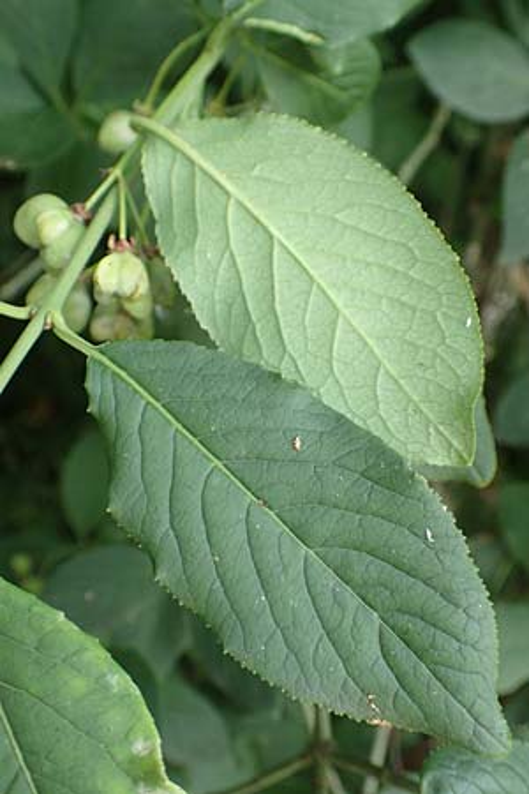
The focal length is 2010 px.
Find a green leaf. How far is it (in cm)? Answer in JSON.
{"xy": [298, 540], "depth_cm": 31.1}
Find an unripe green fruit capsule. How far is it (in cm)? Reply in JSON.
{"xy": [32, 214], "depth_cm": 34.9}
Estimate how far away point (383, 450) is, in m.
0.32
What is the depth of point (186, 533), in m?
0.32
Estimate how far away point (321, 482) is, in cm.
31.4
